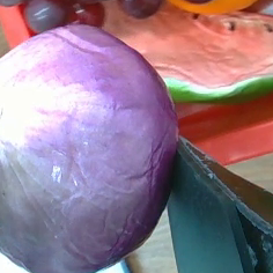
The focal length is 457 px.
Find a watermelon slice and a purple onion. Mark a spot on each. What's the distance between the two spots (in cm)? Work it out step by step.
Watermelon slice: at (226, 50), depth ≈ 23.6 cm
Purple onion: at (69, 110), depth ≈ 12.0 cm
Difference across the image ≈ 8.5 cm
Depth difference = 23.6 - 12.0 = 11.6 cm
Distance = √(difference across the image² + depth difference²) = √(8.5² + 11.6²) = 14.4 cm
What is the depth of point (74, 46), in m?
0.131
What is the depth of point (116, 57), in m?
0.131
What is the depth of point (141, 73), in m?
0.131
